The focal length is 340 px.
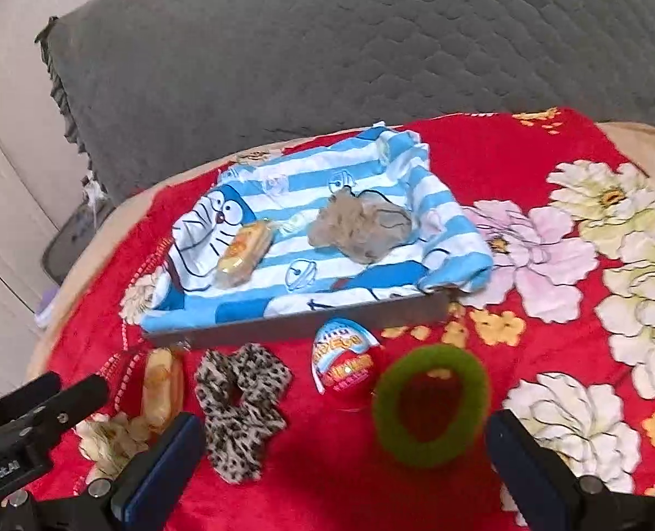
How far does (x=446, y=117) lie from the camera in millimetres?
491

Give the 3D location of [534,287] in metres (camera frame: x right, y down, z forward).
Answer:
(0.164, 0.013, 0.233)

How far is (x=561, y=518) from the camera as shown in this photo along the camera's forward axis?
4.6 centimetres

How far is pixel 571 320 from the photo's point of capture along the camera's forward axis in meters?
0.202

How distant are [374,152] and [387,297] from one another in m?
0.221

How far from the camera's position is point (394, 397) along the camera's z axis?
0.649 ft

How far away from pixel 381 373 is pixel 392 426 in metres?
0.041

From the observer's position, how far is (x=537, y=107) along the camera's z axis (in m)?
0.502

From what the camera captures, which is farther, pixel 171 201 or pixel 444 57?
pixel 171 201

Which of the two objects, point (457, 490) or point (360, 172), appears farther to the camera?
point (360, 172)

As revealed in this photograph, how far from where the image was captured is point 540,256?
0.841 ft

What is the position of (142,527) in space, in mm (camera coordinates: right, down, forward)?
(-48, 61, 55)

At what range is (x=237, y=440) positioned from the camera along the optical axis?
0.689ft

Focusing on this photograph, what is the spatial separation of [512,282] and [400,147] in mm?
197

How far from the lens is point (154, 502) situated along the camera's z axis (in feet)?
0.209

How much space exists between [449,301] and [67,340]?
520 mm

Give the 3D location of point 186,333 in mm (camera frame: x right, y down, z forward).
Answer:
(-136, 61, 298)

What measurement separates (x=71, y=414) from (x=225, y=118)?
0.644 meters

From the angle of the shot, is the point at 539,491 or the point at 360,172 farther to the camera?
the point at 360,172

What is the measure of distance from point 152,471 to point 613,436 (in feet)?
0.804

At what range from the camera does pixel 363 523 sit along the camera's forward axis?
0.162 m

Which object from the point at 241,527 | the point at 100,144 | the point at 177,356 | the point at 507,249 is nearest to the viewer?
the point at 241,527

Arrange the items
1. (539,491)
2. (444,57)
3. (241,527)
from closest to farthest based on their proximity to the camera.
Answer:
(539,491) → (241,527) → (444,57)
